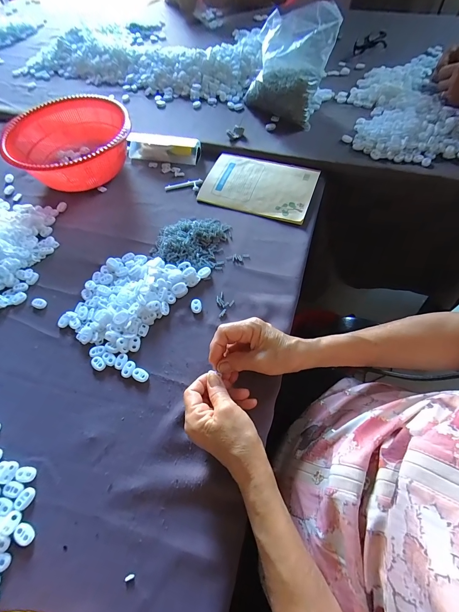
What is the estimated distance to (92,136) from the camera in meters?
0.659

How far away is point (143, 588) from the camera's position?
0.896ft

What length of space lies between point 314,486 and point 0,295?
1.714ft

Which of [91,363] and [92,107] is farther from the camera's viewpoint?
[92,107]

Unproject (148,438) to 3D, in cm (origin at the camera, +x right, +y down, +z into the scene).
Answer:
(-9.7, 16.0, 34.1)

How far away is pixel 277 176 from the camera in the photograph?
0.559 meters

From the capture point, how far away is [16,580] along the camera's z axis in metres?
0.285

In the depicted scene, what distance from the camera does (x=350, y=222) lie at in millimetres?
710

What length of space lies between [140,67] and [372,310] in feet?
3.216

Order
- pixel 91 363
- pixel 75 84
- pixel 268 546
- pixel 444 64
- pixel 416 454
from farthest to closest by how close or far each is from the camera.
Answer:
pixel 75 84 > pixel 444 64 > pixel 91 363 > pixel 268 546 > pixel 416 454

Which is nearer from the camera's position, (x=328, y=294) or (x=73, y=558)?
(x=73, y=558)

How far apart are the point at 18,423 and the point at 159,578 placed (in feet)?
0.811

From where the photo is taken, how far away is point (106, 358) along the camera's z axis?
39.4 centimetres

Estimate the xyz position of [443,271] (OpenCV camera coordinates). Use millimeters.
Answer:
(558, -88, 728)

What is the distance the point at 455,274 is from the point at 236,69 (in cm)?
77.2

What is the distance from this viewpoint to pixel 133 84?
789mm

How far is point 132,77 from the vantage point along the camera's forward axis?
80.7 cm

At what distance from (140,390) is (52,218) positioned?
0.402 m

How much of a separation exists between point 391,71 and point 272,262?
630 mm

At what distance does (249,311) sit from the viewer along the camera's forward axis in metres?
0.422

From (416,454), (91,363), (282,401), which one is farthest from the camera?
(282,401)

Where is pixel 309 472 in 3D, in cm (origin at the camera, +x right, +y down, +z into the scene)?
(8.7, 18.1, 30.2)
